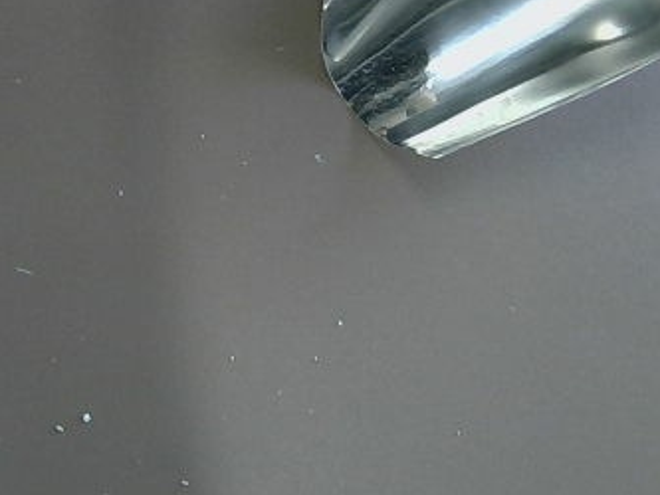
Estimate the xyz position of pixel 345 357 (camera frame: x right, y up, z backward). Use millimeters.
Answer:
(6, -41, -354)

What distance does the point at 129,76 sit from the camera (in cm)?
33.5

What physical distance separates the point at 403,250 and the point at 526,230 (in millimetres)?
47

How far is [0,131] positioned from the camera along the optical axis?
33.6cm

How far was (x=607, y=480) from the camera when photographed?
1.198 ft

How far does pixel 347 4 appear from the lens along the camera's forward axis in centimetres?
32.1

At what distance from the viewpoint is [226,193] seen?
0.34 m

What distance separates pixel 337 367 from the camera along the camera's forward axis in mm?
354

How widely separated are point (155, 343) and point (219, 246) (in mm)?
44

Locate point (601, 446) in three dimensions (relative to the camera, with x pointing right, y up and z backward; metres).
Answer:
(0.103, -0.075, -0.363)

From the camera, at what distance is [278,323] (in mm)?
351

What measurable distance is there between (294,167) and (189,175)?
0.04 metres

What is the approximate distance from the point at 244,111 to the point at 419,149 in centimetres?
6.6

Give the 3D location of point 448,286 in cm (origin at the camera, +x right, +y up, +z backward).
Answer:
(4.5, -1.4, -35.2)

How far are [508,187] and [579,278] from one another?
0.04 m

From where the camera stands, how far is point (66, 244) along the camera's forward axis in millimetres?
343

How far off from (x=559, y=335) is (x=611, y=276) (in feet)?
0.10

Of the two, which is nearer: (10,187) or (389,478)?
(10,187)

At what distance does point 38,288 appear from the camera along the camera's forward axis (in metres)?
0.34

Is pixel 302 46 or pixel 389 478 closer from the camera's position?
pixel 302 46
